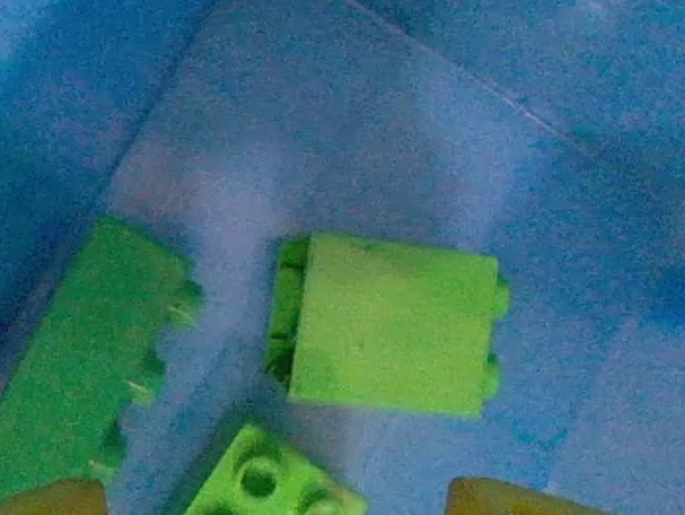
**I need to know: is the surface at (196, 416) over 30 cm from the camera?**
No.

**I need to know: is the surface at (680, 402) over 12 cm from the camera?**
Yes.

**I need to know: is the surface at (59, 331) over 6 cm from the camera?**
Yes.

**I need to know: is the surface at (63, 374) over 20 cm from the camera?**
No.

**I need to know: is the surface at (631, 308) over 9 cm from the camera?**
Yes.

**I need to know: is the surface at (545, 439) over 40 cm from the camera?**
No.

